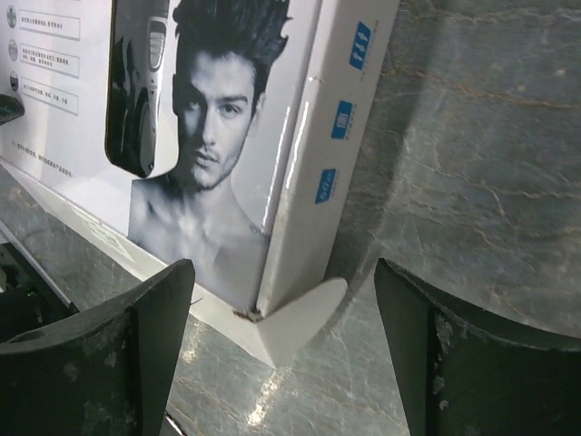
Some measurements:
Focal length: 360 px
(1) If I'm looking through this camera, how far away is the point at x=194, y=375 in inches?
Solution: ~11.3 inches.
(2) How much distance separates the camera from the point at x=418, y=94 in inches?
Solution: ~6.4 inches.
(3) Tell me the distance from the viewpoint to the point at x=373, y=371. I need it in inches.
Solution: ~7.8 inches.
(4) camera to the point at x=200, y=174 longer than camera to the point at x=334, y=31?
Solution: Yes.
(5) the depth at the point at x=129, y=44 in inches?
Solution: ~6.7 inches.
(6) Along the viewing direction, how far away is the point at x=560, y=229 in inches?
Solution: ~5.6 inches.
